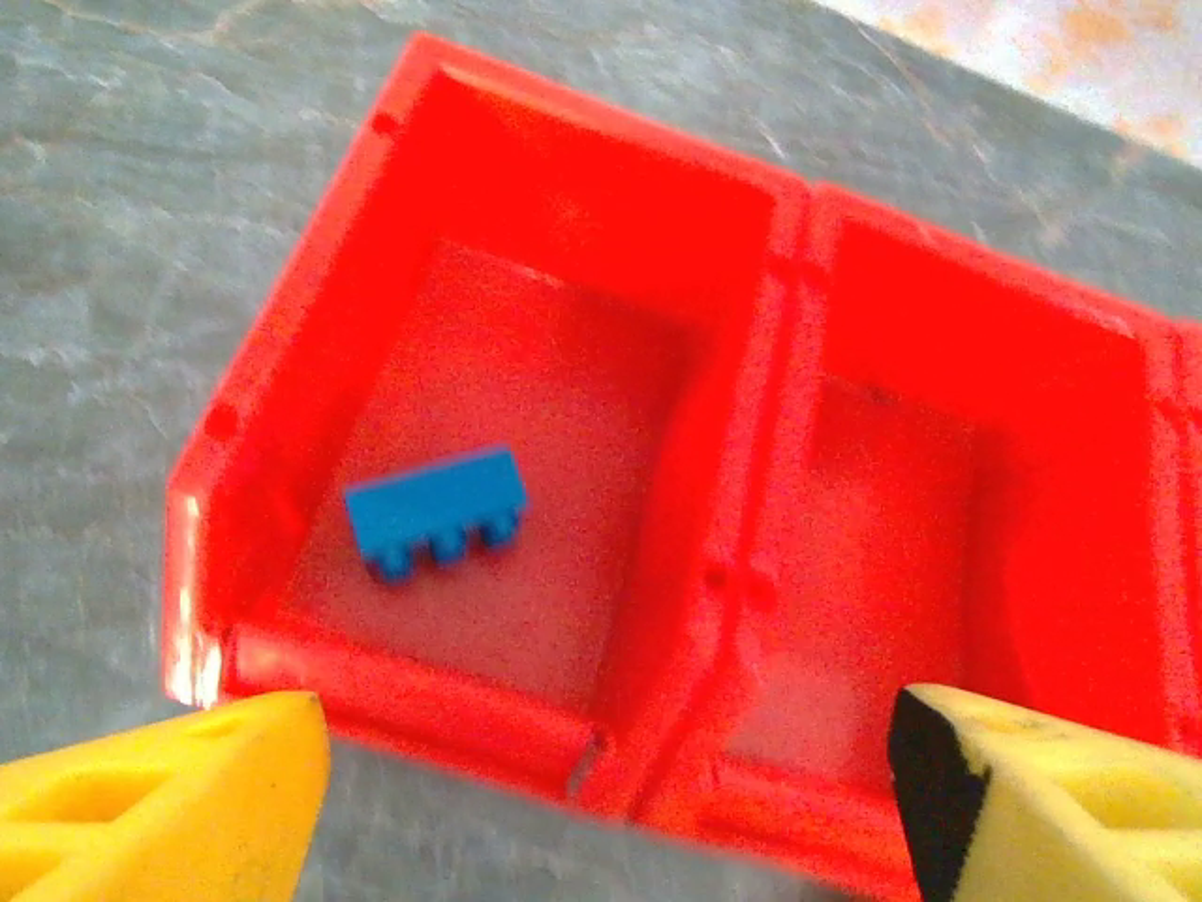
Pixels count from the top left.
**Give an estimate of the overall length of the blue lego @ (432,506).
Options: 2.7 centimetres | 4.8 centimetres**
4.8 centimetres

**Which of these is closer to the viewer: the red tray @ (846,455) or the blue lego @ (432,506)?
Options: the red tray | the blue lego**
the blue lego

